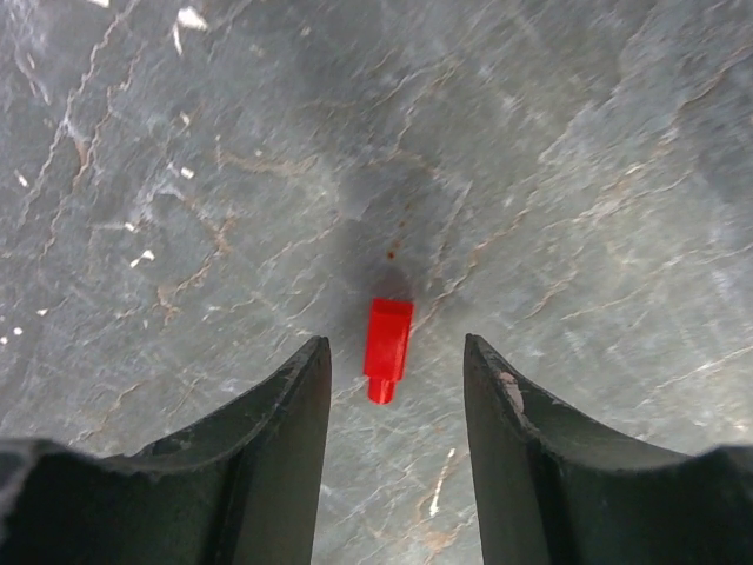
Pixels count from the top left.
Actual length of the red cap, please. 1.4 in.
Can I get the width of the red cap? 0.5 in.
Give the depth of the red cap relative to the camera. 6.2 in.
